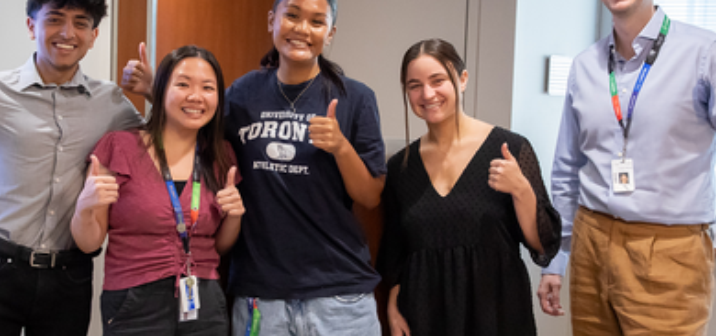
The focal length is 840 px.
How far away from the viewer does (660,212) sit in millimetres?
2339

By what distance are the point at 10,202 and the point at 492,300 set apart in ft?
4.44

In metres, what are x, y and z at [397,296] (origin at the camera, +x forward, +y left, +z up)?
(2.38, -0.11, -0.36)

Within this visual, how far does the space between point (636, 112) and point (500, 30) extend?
1689 mm

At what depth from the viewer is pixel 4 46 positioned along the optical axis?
303 cm

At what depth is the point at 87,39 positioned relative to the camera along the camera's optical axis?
236 centimetres

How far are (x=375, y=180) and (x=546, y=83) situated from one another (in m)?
2.36

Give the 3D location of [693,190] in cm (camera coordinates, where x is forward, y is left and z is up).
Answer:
(236, -91, -6)

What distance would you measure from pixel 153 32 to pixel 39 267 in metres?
1.41

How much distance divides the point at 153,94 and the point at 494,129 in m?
0.94

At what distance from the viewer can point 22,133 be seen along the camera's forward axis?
88.9 inches

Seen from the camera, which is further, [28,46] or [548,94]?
[548,94]

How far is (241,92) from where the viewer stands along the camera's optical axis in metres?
2.32

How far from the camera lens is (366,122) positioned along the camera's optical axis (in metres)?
2.25

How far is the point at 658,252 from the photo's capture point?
2.33m

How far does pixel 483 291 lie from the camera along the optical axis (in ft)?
7.40

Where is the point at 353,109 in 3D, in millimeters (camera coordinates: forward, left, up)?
(2244, 13, 157)

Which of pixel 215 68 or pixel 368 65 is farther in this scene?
pixel 368 65

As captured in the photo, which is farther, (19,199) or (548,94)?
(548,94)

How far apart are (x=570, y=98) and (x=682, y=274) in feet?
2.05

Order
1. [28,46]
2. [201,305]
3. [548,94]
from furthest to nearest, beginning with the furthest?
1. [548,94]
2. [28,46]
3. [201,305]

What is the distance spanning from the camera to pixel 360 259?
7.30ft

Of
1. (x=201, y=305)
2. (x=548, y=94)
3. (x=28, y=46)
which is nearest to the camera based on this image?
(x=201, y=305)
